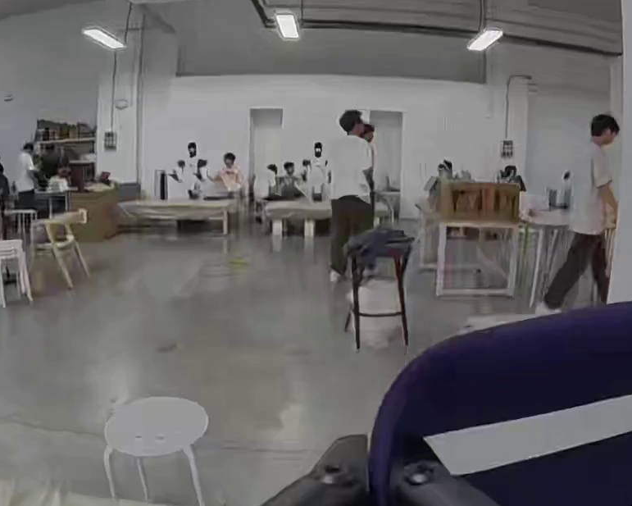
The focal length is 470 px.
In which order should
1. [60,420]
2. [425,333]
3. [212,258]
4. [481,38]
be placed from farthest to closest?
[481,38]
[212,258]
[425,333]
[60,420]

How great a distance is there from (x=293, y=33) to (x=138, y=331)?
17.877 ft

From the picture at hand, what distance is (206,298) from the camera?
405.0 cm

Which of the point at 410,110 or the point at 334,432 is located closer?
the point at 334,432

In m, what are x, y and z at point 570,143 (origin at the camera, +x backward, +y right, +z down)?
(-6.482, 3.989, -1.762)

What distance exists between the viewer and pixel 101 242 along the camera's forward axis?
6381mm

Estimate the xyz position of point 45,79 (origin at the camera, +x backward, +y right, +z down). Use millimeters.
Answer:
(-6878, -4722, -2918)

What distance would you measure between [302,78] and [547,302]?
5085 millimetres

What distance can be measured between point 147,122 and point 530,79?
6.164 meters

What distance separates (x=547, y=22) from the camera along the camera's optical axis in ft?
21.063

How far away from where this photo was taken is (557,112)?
21.400ft

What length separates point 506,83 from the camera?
21.852ft

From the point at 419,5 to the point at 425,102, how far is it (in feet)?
6.329

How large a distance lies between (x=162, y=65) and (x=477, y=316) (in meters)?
6.278

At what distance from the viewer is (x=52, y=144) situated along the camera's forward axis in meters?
6.929

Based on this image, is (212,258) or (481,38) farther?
(481,38)

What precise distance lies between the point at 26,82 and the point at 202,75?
10.597ft

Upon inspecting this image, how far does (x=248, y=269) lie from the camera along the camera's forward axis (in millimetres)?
5165

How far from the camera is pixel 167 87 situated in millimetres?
7019

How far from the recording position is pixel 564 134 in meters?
6.505

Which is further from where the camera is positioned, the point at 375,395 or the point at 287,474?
the point at 375,395

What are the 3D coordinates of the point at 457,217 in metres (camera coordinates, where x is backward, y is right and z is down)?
(-3.979, 1.248, -0.314)

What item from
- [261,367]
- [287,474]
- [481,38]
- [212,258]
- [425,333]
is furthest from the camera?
[481,38]
